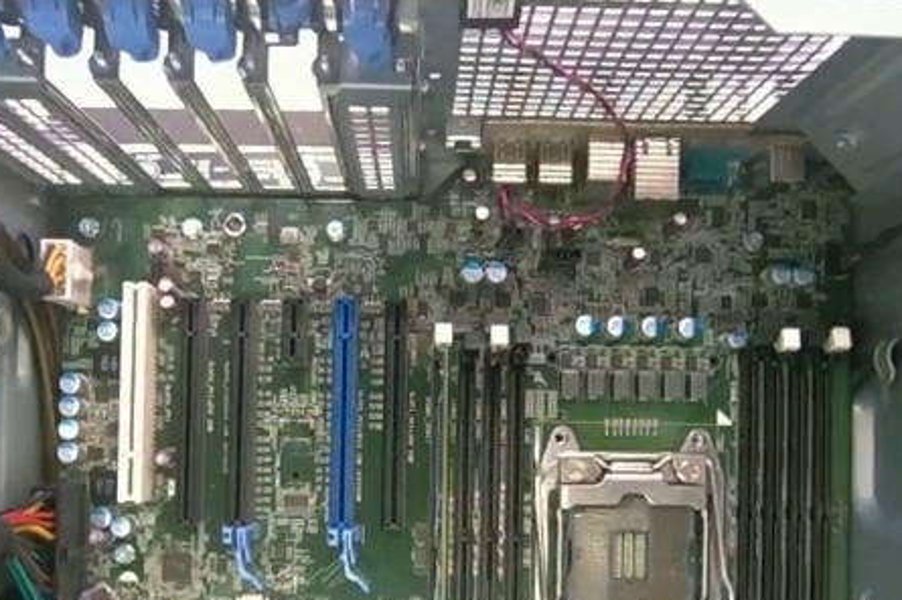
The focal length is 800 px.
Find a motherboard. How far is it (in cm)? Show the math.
Position in the image: (392, 444)
Opposite edges: (91, 506), (847, 495)
Size in the image = sqrt((847 - 91)^2 + (506 - 495)^2) = 756 px
Physical size ≈ 31.0 cm
Distance from the camera = focal length * physical size / size in the image = 800 * 31.0 / 756 = 32.8 cm
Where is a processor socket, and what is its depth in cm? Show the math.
Position in the image: (631, 556)
Opposite edges: (536, 554), (726, 554)
Size in the image = 726 - 536 = 190 px
Physical size ≈ 7.8 cm
Distance from the camera = focal length * physical size / size in the image = 800 * 7.8 / 190 = 32.8 cm
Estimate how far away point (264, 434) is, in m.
0.327
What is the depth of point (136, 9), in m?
0.204
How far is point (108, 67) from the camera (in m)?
0.219
